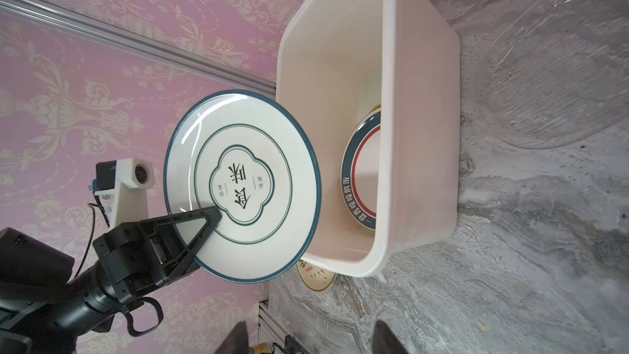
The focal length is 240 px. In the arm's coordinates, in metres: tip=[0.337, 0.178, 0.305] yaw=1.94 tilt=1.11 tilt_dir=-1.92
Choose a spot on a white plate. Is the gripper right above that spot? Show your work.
White plate: at (240, 163)
Spot straight below the gripper: (531, 274)
Offset right in the image ≈ -0.145 m
Offset up in the image ≈ 0.108 m
Image right, in the arm's axes = (cos(yaw), sin(yaw)) = (cos(1.94), sin(1.94)) = (-0.361, 0.933)
Image up, in the arm's axes = (-sin(yaw), cos(yaw)) = (-0.933, -0.361)
Move = offset right × image right + offset up × image up = -0.145 × (-0.361, 0.933) + 0.108 × (-0.933, -0.361) = (-0.048, -0.174) m
New position = tip + move = (0.337, 0.178) + (-0.048, -0.174) = (0.289, 0.004) m
Distance to move = √((-0.048)² + (-0.174)²) = 0.180 m
Lined up (within 0.02 m)? 0.180 ≥ 0.02, so no
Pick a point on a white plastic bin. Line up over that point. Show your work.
White plastic bin: at (368, 50)
Spot straight below the gripper: (531, 274)
Offset right in the image ≈ -0.144 m
Offset up in the image ≈ 0.321 m
Image right, in the arm's axes = (cos(yaw), sin(yaw)) = (cos(1.94), sin(1.94)) = (-0.361, 0.933)
Image up, in the arm's axes = (-sin(yaw), cos(yaw)) = (-0.933, -0.361)
Move = offset right × image right + offset up × image up = -0.144 × (-0.361, 0.933) + 0.321 × (-0.933, -0.361) = (-0.248, -0.250) m
New position = tip + move = (0.337, 0.178) + (-0.248, -0.250) = (0.089, -0.072) m
Distance to move = √((-0.248)² + (-0.250)²) = 0.352 m
Lined up already (within 0.02 m)? 0.352 ≥ 0.02, so no
